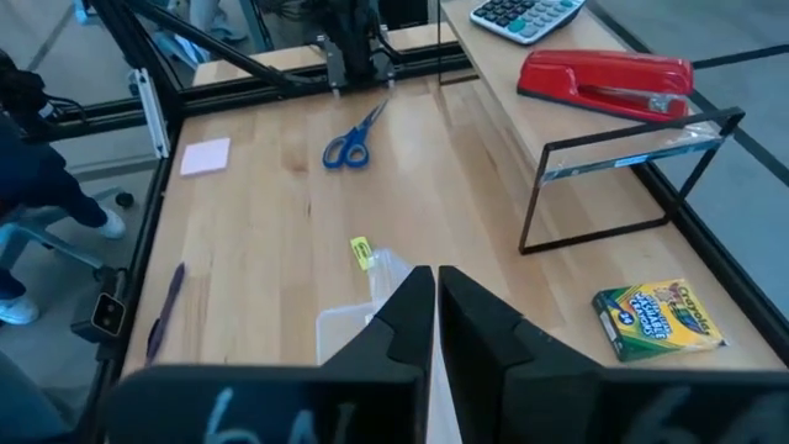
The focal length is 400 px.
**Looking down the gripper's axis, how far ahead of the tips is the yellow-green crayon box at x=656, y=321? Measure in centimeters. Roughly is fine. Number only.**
26

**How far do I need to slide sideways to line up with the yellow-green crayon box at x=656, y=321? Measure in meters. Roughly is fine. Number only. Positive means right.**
0.27

